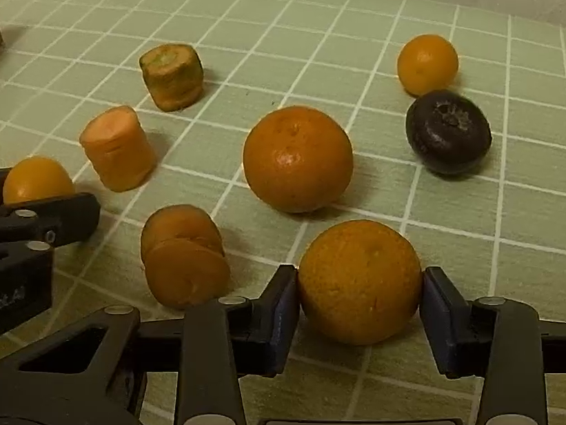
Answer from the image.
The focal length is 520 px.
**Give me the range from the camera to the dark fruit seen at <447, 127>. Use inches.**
8.8 in or so.

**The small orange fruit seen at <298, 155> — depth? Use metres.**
It's 0.193 m away.

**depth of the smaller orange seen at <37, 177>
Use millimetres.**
The smaller orange seen at <37, 177> sits about 182 mm away.

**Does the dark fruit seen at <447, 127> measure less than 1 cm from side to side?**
Nope

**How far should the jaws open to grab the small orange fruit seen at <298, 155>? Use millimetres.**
About 43 mm.

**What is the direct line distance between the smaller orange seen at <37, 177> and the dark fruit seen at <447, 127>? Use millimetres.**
176 mm or so.

